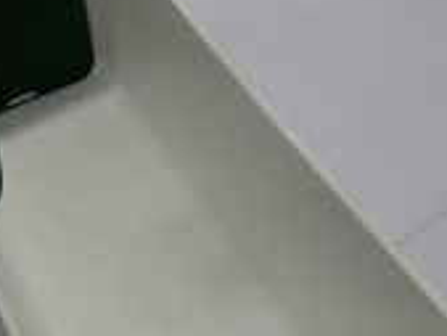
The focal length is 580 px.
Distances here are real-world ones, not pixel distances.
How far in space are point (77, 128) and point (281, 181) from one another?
5.21 inches

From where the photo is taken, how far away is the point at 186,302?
0.791 ft

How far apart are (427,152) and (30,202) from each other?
19.7 cm

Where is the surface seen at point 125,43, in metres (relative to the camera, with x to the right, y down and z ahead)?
(-0.046, -0.058, 0.268)

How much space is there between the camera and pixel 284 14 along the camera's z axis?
34.9cm

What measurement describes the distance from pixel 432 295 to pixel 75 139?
18.8 centimetres

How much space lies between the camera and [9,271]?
24.1cm

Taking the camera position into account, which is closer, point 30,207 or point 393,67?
point 30,207

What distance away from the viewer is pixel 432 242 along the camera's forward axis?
0.27 metres

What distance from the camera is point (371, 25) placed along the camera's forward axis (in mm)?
348

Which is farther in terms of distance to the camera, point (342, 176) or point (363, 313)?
point (342, 176)

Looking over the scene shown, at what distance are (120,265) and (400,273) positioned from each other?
13.0 cm

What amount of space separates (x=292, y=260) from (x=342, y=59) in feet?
0.52

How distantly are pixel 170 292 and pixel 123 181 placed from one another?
0.06 metres

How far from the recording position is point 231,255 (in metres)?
0.25

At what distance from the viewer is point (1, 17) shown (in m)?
0.25

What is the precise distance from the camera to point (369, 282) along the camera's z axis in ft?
0.56

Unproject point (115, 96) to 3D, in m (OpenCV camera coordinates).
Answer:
(-0.055, -0.037, 0.296)

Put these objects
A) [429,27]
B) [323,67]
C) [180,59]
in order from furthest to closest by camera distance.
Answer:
[429,27], [323,67], [180,59]

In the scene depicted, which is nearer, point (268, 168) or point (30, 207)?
point (268, 168)

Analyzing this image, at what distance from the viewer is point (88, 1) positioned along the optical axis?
0.888ft

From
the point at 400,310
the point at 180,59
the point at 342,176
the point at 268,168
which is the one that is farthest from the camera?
the point at 342,176

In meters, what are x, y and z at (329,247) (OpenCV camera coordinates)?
(0.034, 0.025, 0.184)
